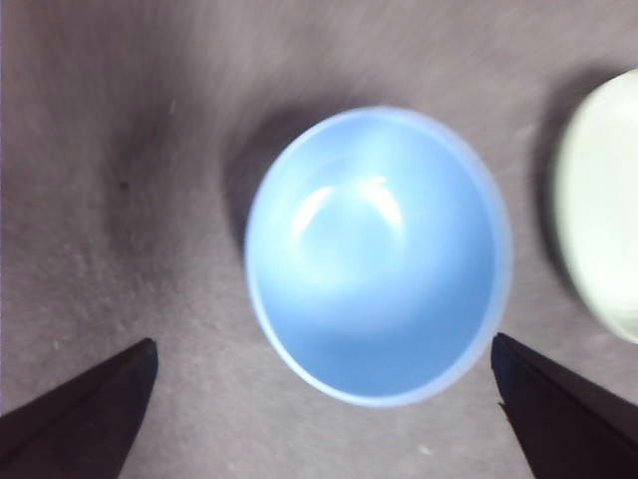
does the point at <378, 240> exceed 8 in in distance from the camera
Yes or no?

Yes

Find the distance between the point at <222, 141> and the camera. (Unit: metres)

Around 0.244 m

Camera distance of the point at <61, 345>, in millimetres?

Around 214 mm

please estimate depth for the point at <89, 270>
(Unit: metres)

Around 0.219 m

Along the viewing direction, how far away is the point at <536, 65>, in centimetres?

Around 32.6 cm

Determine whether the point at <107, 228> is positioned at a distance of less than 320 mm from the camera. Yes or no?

Yes

